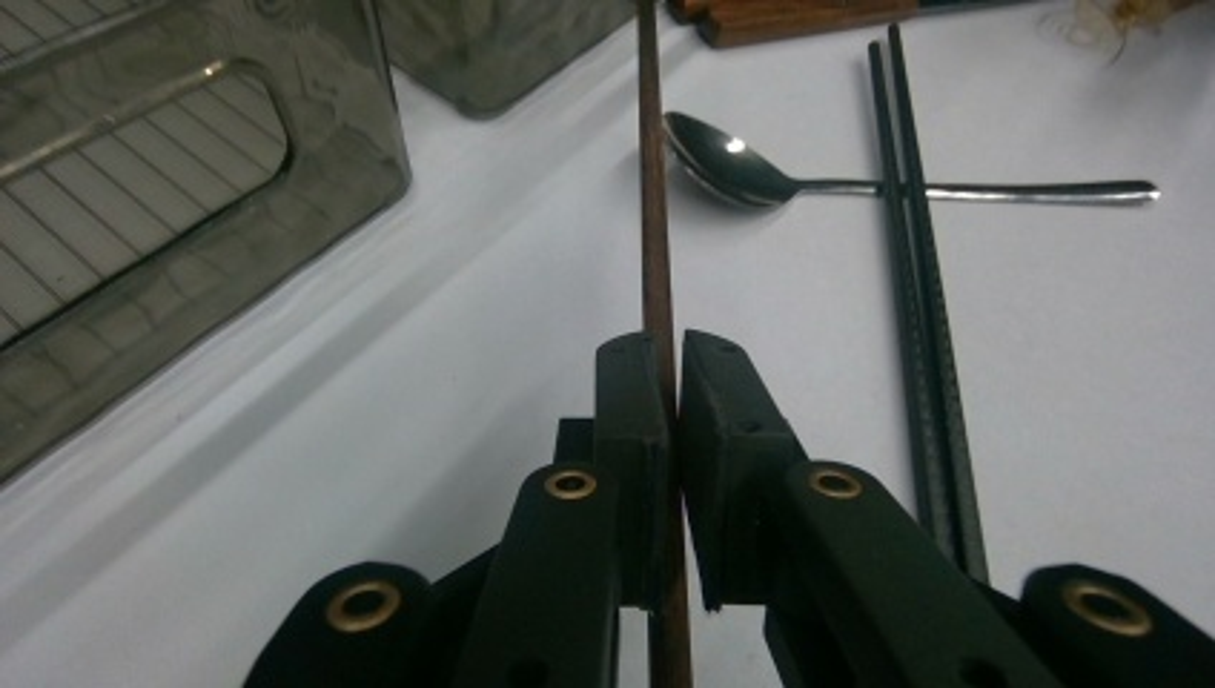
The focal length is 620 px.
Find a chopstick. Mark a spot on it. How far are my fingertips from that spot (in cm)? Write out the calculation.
Where the fingertips would meet: at (660, 384), depth ~ 11.4 cm
Chopstick: at (947, 500), depth ~ 15.5 cm
Ahead = object depth - fingertip depth = 15.5 - 11.4 = 4.1 cm
Right of the fingertips ~ 7.5 cm
Down from the fingertips ~ 3.2 cm
Distance = sqrt(ahead**2 + right**2 + down**2) = sqrt(4.1**2 + 7.5**2 + 3.2**2) = 9.1 cm
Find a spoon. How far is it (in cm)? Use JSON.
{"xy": [732, 170], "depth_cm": 19.5}
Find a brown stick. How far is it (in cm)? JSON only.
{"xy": [669, 620], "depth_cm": 8.3}
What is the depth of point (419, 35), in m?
0.193
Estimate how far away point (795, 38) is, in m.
0.250
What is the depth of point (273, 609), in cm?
13.0
